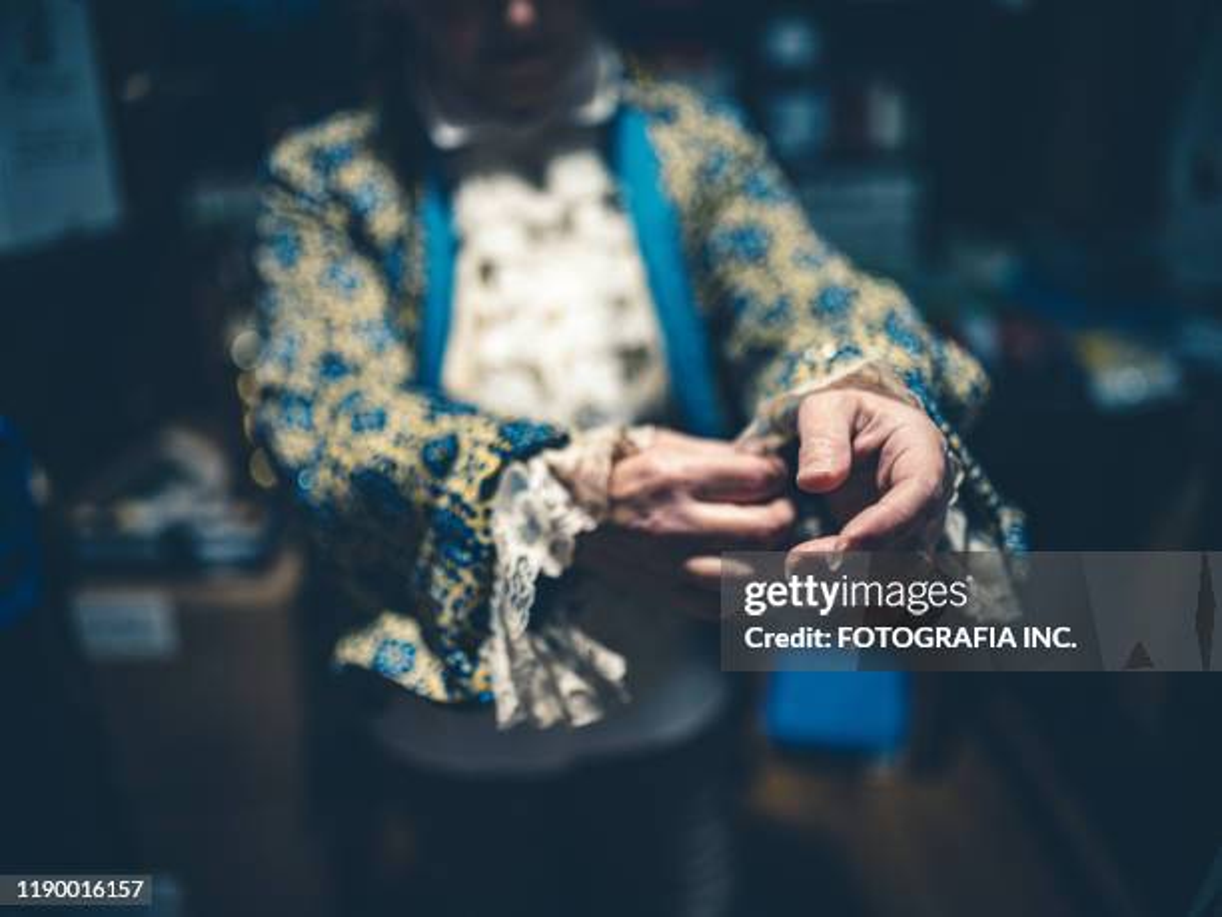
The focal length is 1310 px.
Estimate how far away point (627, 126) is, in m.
0.998
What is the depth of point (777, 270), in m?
0.940
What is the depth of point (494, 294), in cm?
96.5
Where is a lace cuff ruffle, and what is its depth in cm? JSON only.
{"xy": [548, 548], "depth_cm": 77.0}
